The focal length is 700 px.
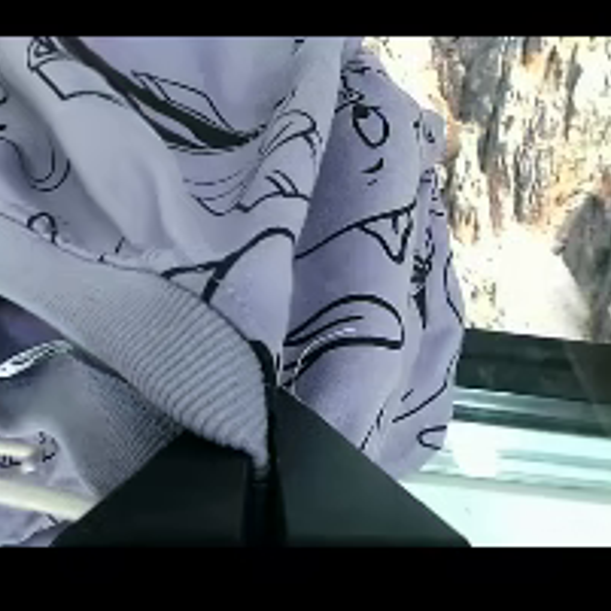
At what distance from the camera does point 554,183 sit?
0.414 m

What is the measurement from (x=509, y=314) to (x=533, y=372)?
0.042m

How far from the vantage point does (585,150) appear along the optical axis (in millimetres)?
408

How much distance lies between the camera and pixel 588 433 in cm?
45.9

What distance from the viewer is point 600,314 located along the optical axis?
17.19 inches

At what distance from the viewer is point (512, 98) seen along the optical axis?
1.313 ft

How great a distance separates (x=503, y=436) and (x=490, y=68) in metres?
0.226

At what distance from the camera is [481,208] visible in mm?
418

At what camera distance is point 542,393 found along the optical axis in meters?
0.451

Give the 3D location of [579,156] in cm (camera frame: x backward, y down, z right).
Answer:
(-40.9, -8.4, 15.3)

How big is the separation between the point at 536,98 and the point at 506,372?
0.163 m

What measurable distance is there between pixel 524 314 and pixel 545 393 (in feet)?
0.181

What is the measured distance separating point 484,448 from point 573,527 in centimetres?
8.6

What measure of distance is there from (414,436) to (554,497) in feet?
0.410

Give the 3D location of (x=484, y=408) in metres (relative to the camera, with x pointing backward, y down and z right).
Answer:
(-0.454, 0.066, 0.114)

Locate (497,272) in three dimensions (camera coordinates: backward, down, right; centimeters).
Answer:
(-42.8, -2.0, 11.4)

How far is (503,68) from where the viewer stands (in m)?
0.396

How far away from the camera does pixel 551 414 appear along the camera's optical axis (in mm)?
455
